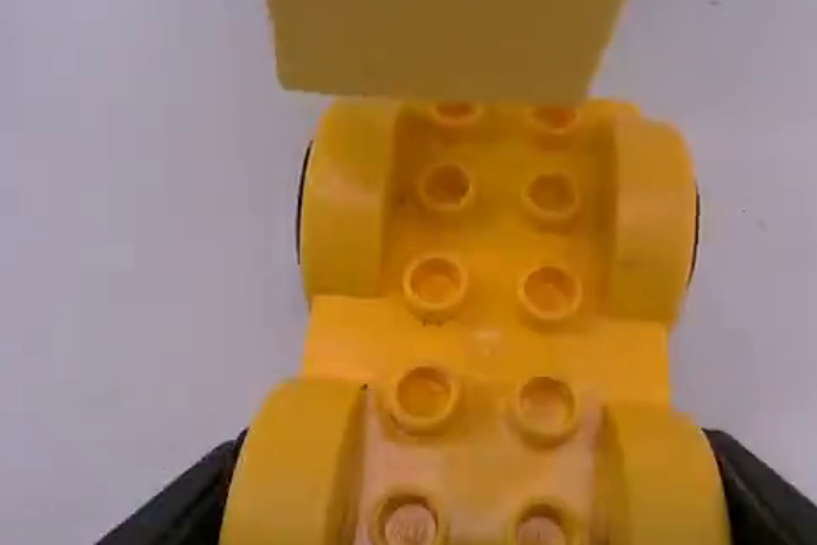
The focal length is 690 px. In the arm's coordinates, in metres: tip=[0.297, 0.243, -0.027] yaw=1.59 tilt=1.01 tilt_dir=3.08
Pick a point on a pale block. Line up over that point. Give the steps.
Pale block: pixel (439, 13)
Going straight down, the gripper lands at: (478, 475)
Error right in the picture: about -0.009 m
Error up in the picture: about 0.029 m
Picture right, in the arm's axes = (cos(yaw), sin(yaw)) = (cos(1.59), sin(1.59)) = (-0.019, 1.000)
Picture up, in the arm's axes = (-sin(yaw), cos(yaw)) = (-1.000, -0.019)
Move = error right * picture right + error up * picture up = -0.009 * (-0.019, 1.000) + 0.029 * (-1.000, -0.019) = (-0.029, -0.010) m
Goal = tip + move = (0.297, 0.243) + (-0.029, -0.010) = (0.268, 0.233) m
Length of the move = sqrt((-0.029)^2 + (-0.010)^2) = 0.031 m
Lined up already (within 0.02 m)? 0.031 >= 0.02, so no
